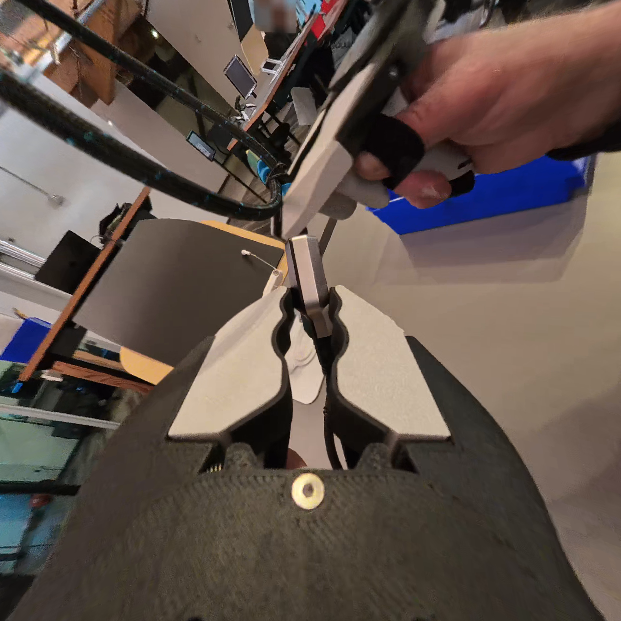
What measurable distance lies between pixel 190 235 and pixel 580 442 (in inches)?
26.09

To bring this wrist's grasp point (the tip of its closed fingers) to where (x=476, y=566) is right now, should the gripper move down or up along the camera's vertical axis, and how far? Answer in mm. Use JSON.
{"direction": "down", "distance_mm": 50}

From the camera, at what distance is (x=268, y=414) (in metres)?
0.07

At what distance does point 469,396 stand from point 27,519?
739.7cm

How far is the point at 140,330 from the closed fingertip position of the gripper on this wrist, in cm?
48.3

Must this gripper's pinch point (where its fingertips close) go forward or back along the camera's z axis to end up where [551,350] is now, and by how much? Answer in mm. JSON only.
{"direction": "forward", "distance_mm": 155}

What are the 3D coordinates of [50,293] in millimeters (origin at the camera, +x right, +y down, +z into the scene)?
(-3371, -216, 3375)

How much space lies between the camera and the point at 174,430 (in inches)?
2.49

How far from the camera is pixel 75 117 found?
0.204ft

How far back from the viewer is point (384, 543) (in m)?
0.04

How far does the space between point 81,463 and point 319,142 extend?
23.020 ft

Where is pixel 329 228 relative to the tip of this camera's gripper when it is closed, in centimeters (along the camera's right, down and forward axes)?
(5.6, -24.0, 64.8)

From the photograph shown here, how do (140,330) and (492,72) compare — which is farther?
(140,330)

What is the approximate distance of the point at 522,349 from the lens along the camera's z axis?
0.32 metres

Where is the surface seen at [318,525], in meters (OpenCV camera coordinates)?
(0.001, 0.037, 0.045)

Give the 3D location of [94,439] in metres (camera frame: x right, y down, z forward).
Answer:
(-4.135, 2.465, 4.982)

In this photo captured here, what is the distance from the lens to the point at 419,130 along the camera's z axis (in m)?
0.14

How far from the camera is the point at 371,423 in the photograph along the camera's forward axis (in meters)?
0.07

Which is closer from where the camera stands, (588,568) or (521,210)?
(588,568)

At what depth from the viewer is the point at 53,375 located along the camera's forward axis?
211.6cm

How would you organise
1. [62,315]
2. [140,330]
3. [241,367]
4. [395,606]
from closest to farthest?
[395,606]
[241,367]
[140,330]
[62,315]

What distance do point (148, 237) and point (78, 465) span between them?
6.65 metres

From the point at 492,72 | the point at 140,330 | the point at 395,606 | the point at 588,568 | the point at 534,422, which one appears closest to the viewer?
the point at 395,606

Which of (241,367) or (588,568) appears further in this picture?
(588,568)

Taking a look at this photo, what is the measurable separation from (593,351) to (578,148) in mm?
221

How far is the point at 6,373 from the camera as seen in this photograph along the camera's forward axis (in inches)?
185.61

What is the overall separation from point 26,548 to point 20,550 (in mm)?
134
